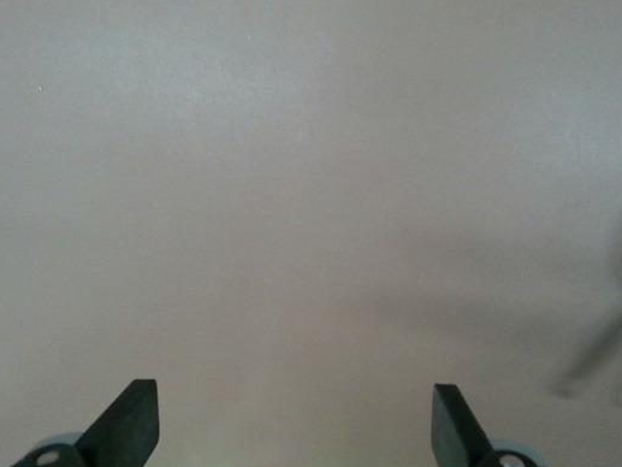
1. Say whether point (357, 81) is located less than 900 mm from the camera that shot this.
yes
2. Please determine how far apart point (574, 378) and point (585, 270) are. Measure in mm.
158 mm
3. Work out how far point (89, 398) is from point (357, 81). Measure in mm.
600 mm
4. How much distance separates the camera from point (96, 463)? Measure in mm.
115 mm
5. How far back from the lens is point (89, 398)? Measure in mm.
701 mm
6. Tell me how far into the scene point (471, 290) sits, measured from the camera. Measure in mm.
633 mm
